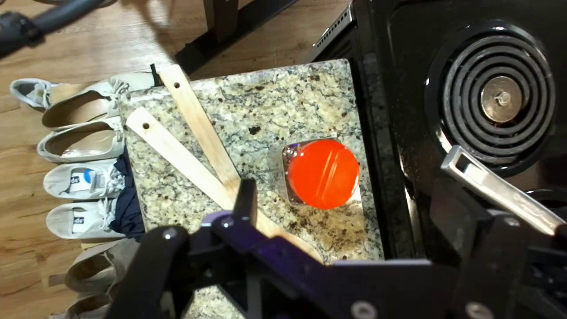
After mirroring the image left-to-right, is the burner on the right or left side?
=> left
If the image were rotated by 180 degrees, would the lid lie to the left or right of the burner?
=> right
Reading the picture as a north-up map, is the burner further north than the lid?
=> yes
Using a heat-style depth colormap where near is light and far is dark, would the burner or the lid be the lighter patch? Answer the burner or the lid.
=> the lid
For an observer way out past the lid and the burner, facing the camera, which would be the background object, the burner or the lid?
=> the lid
